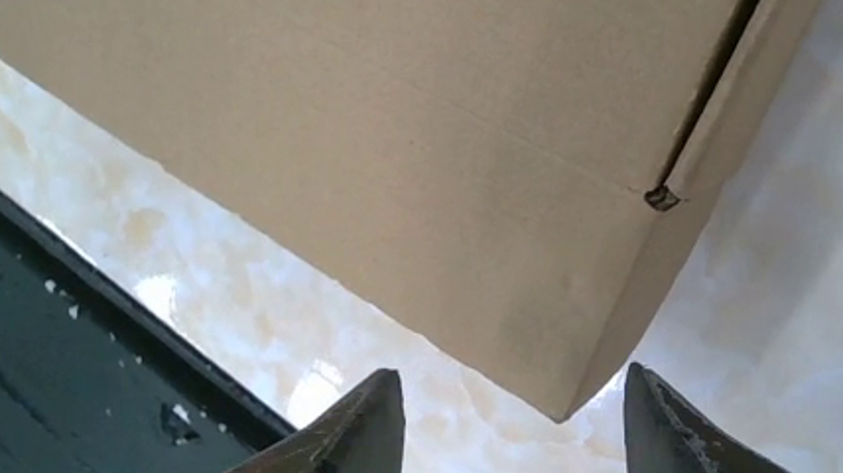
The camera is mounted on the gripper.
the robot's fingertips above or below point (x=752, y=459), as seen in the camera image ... above
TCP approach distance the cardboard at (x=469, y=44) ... 6.1 cm
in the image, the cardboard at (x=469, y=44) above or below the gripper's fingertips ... above
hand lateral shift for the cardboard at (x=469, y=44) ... 0.9 cm left
